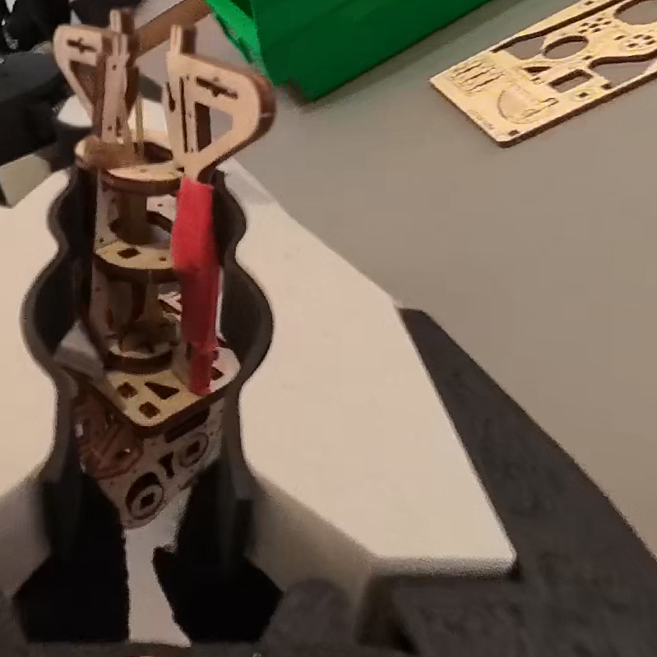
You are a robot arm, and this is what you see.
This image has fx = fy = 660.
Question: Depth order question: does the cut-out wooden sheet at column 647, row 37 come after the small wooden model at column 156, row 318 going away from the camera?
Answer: Yes

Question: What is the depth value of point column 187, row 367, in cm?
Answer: 13.6 centimeters

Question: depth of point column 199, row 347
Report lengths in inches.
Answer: 5.2 inches

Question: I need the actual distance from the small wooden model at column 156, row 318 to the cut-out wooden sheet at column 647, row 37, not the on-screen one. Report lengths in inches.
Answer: 12.6 inches

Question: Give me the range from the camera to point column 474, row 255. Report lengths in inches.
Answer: 12.0 inches

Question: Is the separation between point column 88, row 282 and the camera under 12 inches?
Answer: Yes

